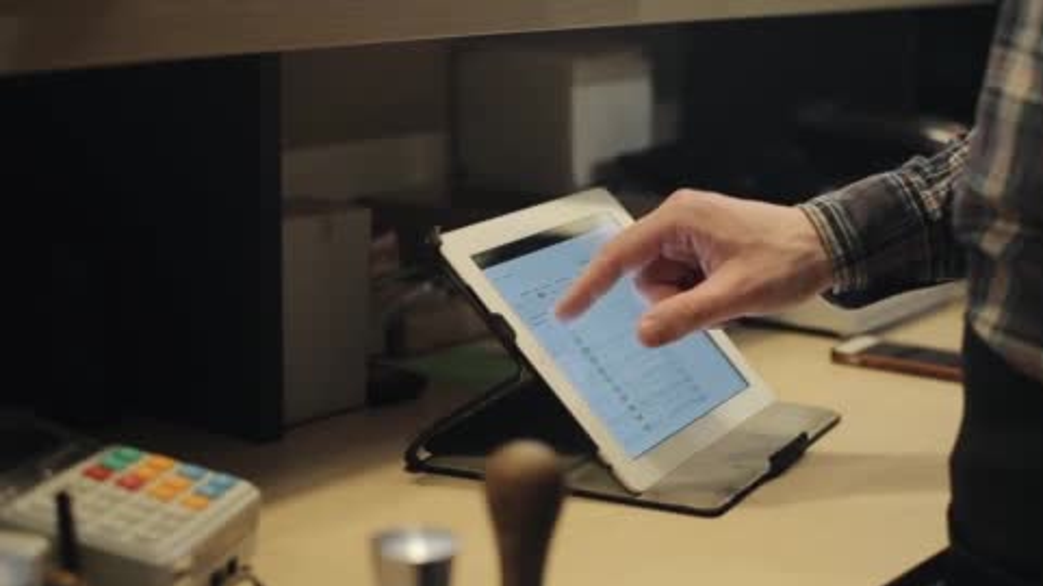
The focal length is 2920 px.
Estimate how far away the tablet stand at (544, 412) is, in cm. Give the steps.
Edge pixels: (497, 330), (751, 492)
Real size ≈ 19.5 cm
Apparent size = √((751 - 497)² + (492 - 330)²) = 301 px
Depth = focal length · real size / apparent size = 2920 · 19.5 / 301 = 189.2 cm
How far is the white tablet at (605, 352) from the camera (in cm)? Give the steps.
Edge pixels: (515, 211), (704, 449)
Real size ≈ 19.6 cm
Apparent size = √((704 - 515)² + (449 - 211)²) = 304 px
Depth = focal length · real size / apparent size = 2920 · 19.6 / 304 = 188.3 cm
